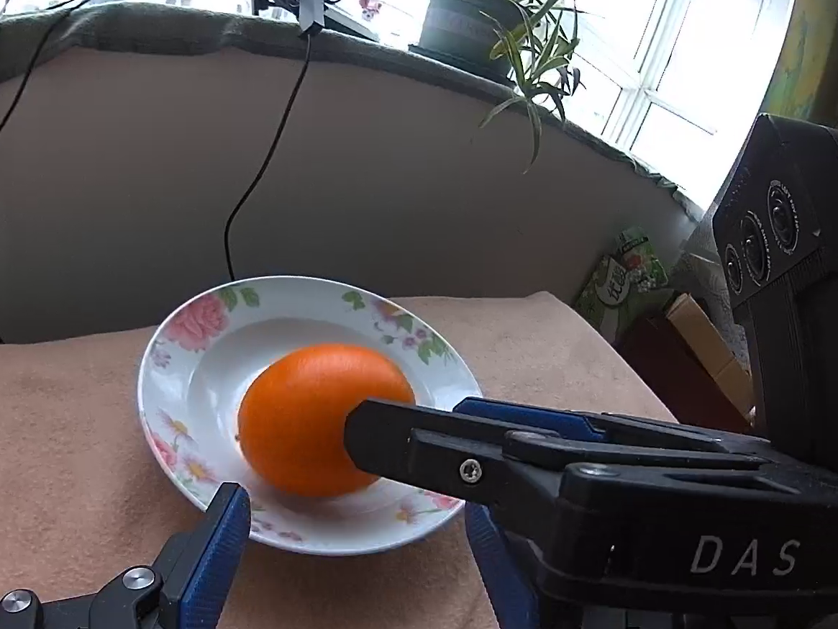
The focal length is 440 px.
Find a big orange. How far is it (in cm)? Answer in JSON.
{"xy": [293, 412], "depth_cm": 15.0}
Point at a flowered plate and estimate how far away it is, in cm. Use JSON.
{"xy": [208, 350], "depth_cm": 22.7}
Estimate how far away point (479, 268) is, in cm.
59.5
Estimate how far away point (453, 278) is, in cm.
58.3
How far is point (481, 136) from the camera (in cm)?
43.4
